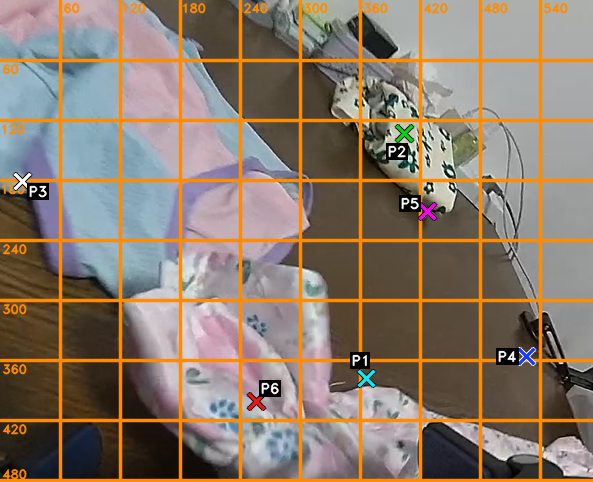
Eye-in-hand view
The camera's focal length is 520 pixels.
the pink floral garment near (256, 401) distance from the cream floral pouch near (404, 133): 0.465 meters
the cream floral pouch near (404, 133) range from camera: 0.569 meters
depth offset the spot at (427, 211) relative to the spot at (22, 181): 0.421 meters
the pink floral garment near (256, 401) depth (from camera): 0.157 meters
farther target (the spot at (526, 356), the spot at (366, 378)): the spot at (526, 356)
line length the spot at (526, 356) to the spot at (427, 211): 0.215 meters
